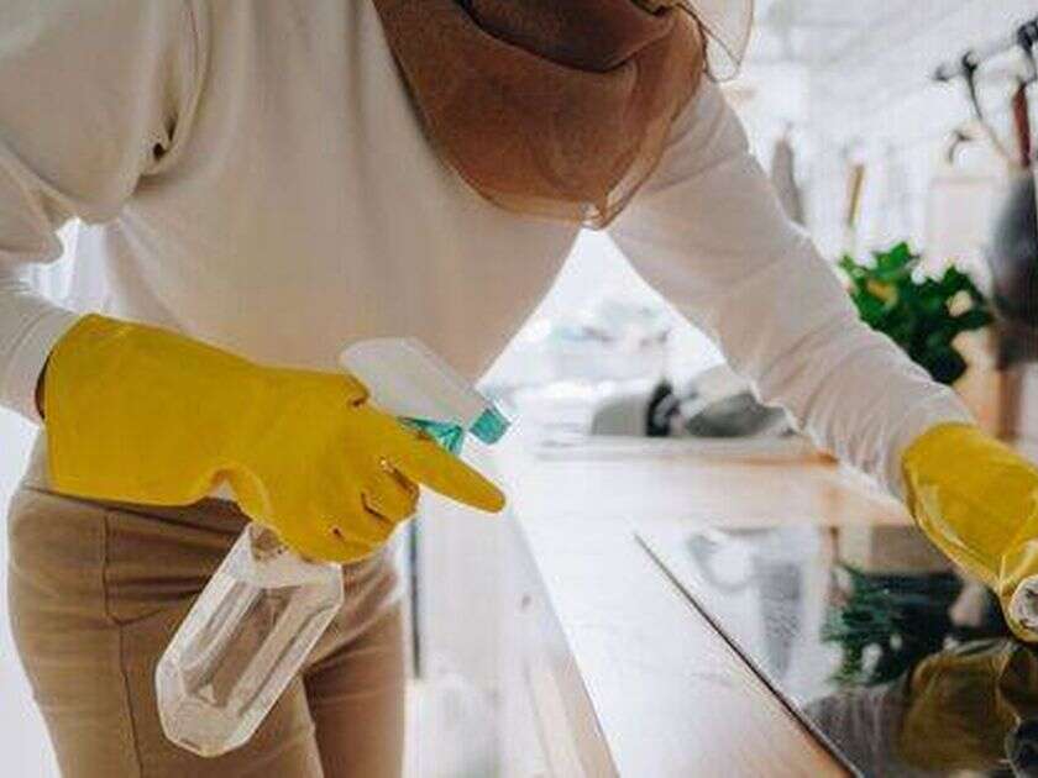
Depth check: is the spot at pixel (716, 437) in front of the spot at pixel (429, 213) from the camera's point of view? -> no
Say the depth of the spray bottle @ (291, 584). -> The spray bottle @ (291, 584) sits about 111.7 cm away.
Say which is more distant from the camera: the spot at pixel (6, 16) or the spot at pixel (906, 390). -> The farther one is the spot at pixel (906, 390).
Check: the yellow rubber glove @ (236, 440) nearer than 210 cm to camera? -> yes
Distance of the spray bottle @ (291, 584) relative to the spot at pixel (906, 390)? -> approx 48.7 cm
